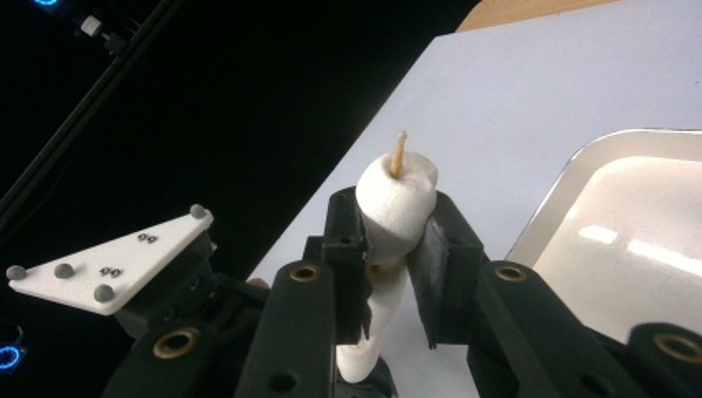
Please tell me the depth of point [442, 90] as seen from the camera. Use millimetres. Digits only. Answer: 434
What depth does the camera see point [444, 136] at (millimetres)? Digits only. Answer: 379
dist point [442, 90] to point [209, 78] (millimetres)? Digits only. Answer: 641
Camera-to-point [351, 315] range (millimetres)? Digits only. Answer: 76
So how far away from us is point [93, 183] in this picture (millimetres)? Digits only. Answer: 905
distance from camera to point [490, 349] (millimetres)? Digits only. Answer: 66
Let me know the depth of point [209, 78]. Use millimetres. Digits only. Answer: 862
